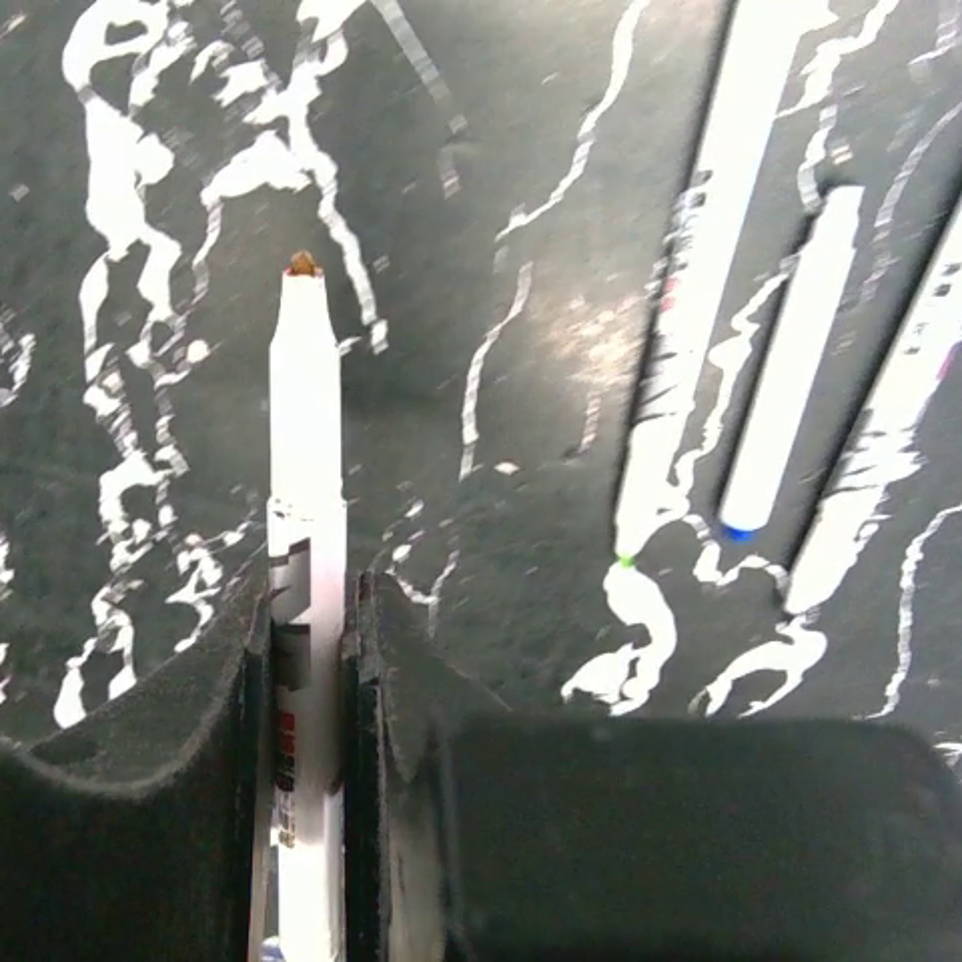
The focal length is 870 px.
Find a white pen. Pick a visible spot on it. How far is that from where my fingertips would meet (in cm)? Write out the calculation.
Where the fingertips would meet: pixel (317, 590), depth ≈ 14.9 cm
White pen: pixel (828, 251), depth ≈ 18.2 cm
Ahead = object depth − fingertip depth = 18.2 − 14.9 = 3.3 cm
Right of the fingertips ≈ 10.6 cm
Down from the fingertips ≈ -6.7 cm
Total distance = √(ahead² + right² + down²) = √(3.3² + 10.6² + (-6.7)²) = 13.0 cm
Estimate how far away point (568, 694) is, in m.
0.249
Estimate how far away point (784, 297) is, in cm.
19.0
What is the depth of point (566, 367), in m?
0.201
